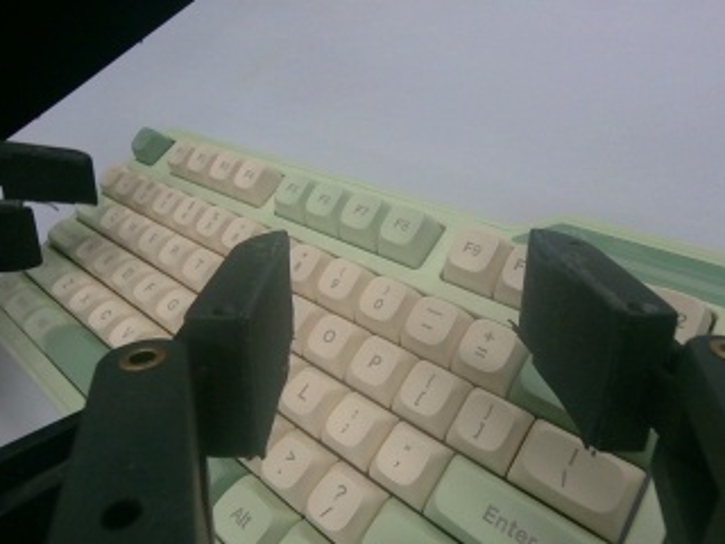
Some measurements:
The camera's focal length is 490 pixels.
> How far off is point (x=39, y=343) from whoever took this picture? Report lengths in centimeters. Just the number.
21.2
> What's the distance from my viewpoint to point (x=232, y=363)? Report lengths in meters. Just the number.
0.071
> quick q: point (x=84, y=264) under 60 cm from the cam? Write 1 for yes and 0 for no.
1
